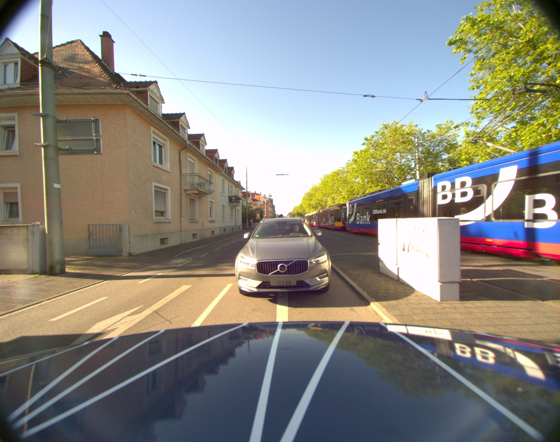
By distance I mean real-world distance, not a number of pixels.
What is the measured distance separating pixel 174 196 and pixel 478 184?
15.4 meters

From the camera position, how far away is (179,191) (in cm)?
1388

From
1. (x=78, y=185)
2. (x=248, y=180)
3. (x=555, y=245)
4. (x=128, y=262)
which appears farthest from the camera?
(x=248, y=180)

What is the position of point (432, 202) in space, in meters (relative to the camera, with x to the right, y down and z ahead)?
(6.71, -0.93, 8.74)

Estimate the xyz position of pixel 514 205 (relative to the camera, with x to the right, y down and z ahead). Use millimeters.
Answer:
(6856, -510, 5767)

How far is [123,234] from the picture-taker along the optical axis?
8.98 metres

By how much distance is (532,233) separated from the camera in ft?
17.7

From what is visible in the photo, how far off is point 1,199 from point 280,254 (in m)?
14.6

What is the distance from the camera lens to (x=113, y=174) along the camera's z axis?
30.1 ft

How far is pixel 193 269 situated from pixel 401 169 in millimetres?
30790

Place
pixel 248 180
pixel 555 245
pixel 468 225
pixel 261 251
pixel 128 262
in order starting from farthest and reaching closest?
pixel 248 180, pixel 128 262, pixel 468 225, pixel 555 245, pixel 261 251

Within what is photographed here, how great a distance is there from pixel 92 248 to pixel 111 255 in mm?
1172

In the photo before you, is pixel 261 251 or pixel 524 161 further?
pixel 524 161

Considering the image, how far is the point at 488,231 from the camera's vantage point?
643 centimetres

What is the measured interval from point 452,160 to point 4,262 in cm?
3518

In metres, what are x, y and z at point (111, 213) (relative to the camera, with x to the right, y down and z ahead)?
(-7.99, -0.48, 9.25)

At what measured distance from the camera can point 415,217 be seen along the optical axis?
9.81 m

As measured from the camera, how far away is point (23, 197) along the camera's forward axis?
363 inches

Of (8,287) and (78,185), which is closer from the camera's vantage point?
(8,287)

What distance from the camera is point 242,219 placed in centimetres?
3520

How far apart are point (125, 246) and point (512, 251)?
47.3 feet

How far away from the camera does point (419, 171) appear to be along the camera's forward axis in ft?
94.5

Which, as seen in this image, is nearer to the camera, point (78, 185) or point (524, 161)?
point (524, 161)
